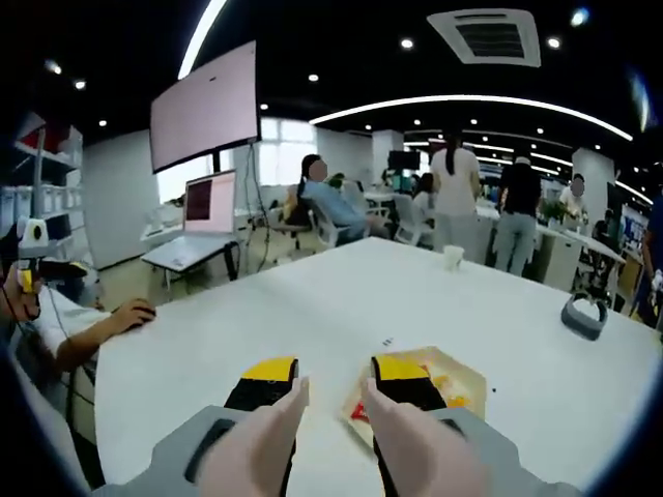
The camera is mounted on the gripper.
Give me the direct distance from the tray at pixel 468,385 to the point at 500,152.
approx. 687.4 centimeters

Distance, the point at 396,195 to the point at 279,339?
approx. 199.3 centimeters

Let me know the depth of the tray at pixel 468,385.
approx. 24.7 centimeters

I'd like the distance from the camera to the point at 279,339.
approx. 40.4 centimeters

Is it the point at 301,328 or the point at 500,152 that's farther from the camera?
the point at 500,152

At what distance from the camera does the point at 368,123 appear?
approx. 522.1 centimeters

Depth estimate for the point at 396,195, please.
approx. 208.8 centimeters

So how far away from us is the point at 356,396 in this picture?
approx. 26.0 centimeters

